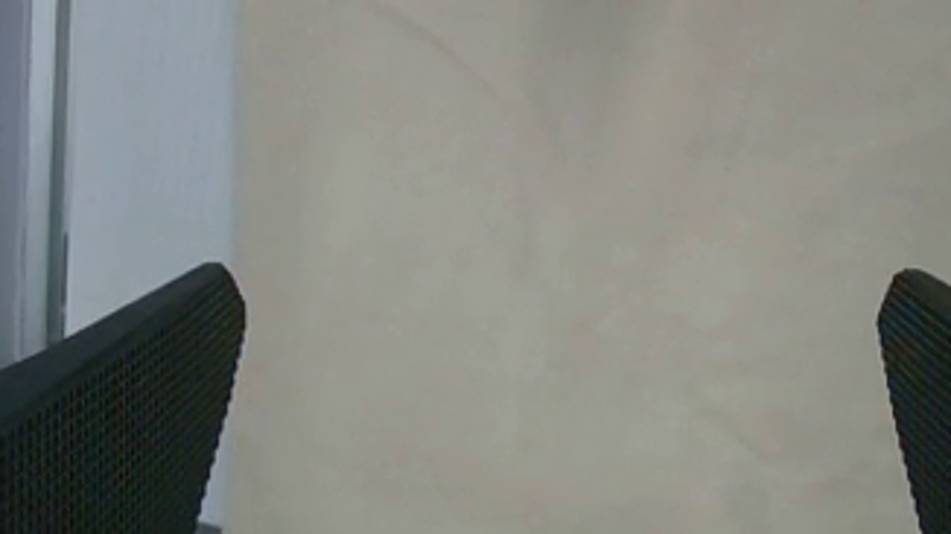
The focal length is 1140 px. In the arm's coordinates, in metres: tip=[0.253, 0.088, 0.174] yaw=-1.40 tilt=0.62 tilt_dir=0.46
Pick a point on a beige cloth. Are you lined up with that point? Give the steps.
Beige cloth: at (669, 18)
Going straight down, the gripper lands at: (686, 54)
Gap right in the picture: about -0.005 m
Gap up in the picture: about 0.009 m
Picture right, in the arm's axes = (cos(yaw), sin(yaw)) = (cos(-1.40), sin(-1.40)) = (0.170, -0.985)
Picture up, in the arm's axes = (-sin(yaw), cos(yaw)) = (0.985, 0.170)
Move = gap right * picture right + gap up * picture up = -0.005 * (0.170, -0.985) + 0.009 * (0.985, 0.170) = (0.008, 0.006) m
New position = tip + move = (0.253, 0.088) + (0.008, 0.006) = (0.261, 0.094) m
Length of the move = sqrt(0.008^2 + 0.006^2) = 0.010 m
Lined up (within 0.02 m)? 0.010 < 0.02, so yes
